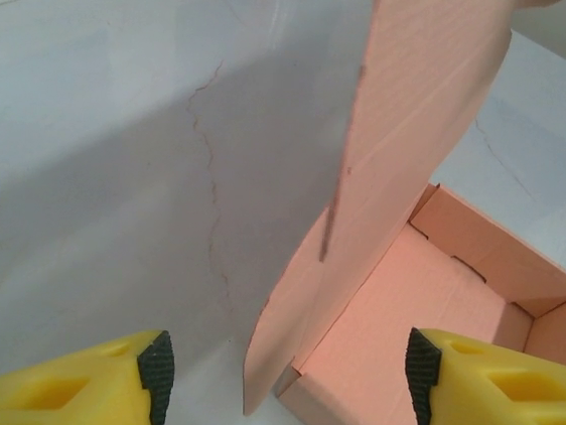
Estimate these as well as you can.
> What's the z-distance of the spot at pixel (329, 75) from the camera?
35.7 cm
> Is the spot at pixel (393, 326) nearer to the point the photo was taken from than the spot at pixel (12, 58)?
yes
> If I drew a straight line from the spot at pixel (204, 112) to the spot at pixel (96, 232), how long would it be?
12.1 cm
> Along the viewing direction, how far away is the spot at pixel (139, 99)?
28.1 cm
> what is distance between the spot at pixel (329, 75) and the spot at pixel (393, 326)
23.2 cm
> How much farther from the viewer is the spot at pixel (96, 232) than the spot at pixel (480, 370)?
14.4 cm
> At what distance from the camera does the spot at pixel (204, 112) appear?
28.9 cm
